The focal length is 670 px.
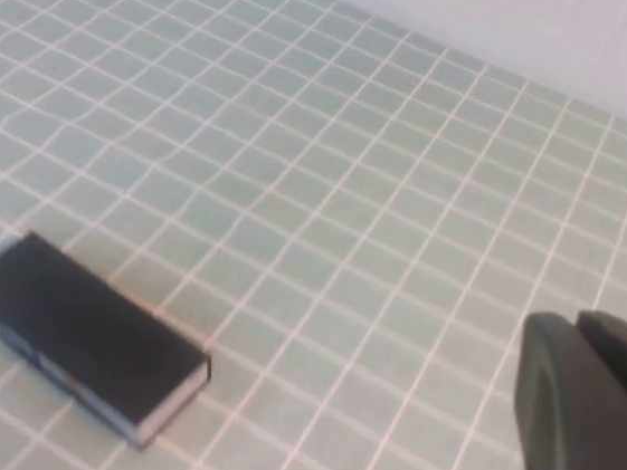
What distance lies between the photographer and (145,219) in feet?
1.794

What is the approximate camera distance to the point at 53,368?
1.402 ft

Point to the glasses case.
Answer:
[86, 338]

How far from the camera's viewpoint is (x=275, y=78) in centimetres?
67.8

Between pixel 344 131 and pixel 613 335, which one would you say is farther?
pixel 344 131

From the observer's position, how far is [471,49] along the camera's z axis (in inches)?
29.30

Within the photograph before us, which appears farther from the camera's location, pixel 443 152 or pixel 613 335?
pixel 443 152

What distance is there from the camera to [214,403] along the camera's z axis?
1.479ft

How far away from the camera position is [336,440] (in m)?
0.442

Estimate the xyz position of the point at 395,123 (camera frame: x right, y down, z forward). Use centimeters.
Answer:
(7.9, -10.9, 65.4)

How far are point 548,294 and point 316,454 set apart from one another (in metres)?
0.233

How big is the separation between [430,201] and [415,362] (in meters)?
0.165

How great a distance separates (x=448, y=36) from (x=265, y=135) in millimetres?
262

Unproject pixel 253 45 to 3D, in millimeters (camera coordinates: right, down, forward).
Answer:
(-63, -200, 709)

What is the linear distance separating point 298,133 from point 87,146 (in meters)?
0.189

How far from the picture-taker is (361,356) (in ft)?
1.594

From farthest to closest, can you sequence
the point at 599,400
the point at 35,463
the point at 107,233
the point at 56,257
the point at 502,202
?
the point at 502,202 > the point at 107,233 > the point at 56,257 > the point at 35,463 > the point at 599,400

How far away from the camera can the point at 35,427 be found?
42.8cm
